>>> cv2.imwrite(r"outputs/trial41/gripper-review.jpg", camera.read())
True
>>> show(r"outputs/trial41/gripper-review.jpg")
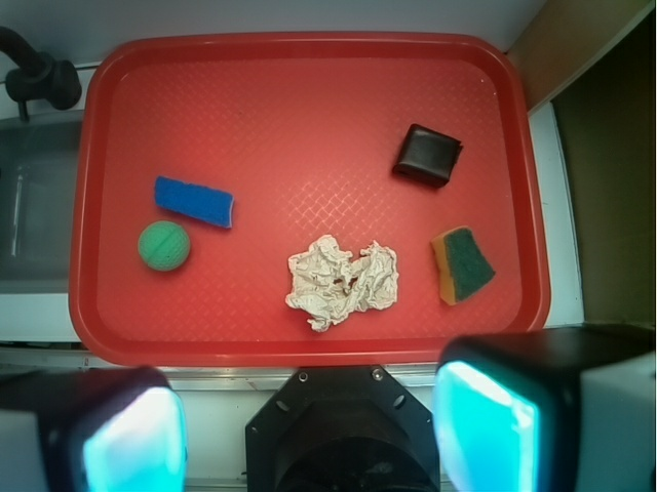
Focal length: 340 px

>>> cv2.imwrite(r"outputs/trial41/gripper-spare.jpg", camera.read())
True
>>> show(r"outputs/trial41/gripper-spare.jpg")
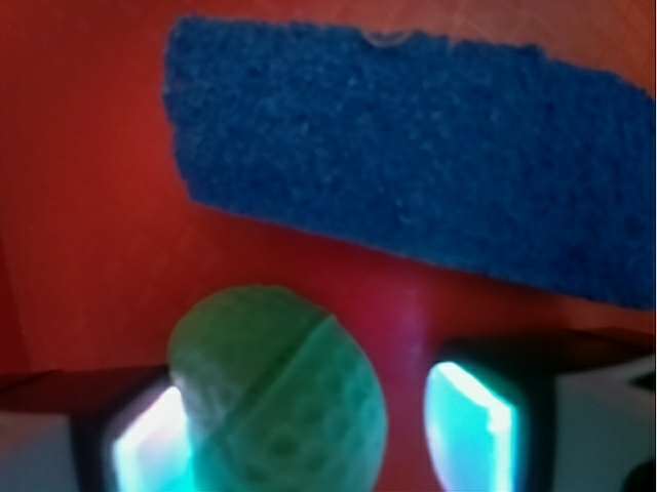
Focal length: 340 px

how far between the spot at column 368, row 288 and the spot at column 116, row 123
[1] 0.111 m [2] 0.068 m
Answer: 2
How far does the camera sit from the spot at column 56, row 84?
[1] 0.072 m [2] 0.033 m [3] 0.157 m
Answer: 1
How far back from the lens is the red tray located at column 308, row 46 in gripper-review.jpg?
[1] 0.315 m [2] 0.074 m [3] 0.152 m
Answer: 1
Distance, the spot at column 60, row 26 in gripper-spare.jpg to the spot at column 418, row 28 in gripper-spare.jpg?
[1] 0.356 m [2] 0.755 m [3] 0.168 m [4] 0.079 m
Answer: 4
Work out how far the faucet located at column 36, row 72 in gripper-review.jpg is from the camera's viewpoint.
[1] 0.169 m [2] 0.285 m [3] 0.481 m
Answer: 2
